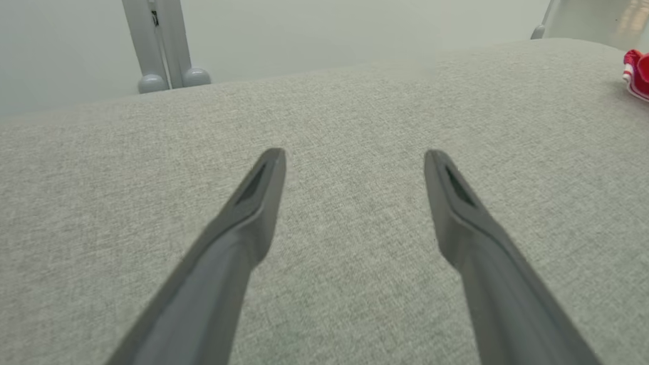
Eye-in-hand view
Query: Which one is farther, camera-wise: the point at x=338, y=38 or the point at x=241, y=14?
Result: point at x=338, y=38
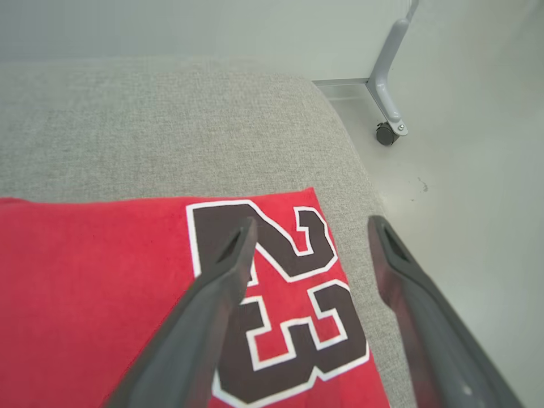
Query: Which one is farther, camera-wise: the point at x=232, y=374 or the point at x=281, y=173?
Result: point at x=281, y=173
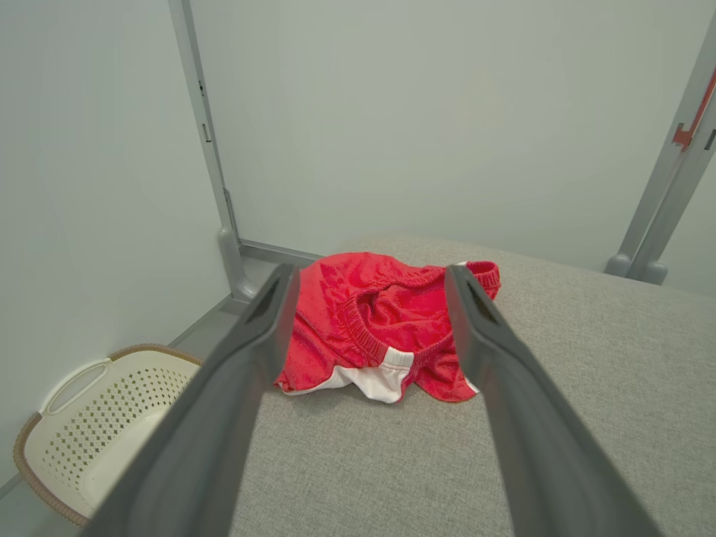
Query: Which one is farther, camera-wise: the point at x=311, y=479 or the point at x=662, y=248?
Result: point at x=662, y=248
